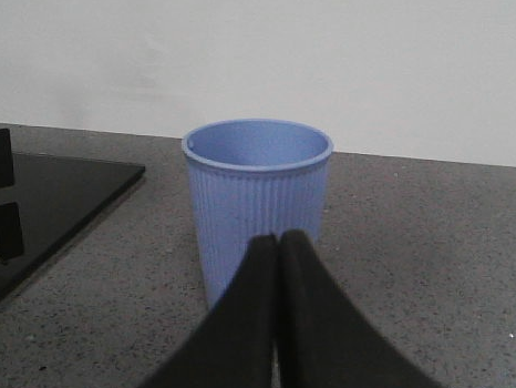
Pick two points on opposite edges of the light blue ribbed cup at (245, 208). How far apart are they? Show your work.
Real span ≈ 6.8 cm
Edge pixels: (195, 217), (323, 196)
Apparent span = √((323 − 195)² + (217 − 196)²) = 130 px
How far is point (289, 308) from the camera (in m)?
0.09
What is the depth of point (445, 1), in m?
0.53
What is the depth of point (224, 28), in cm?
58.5
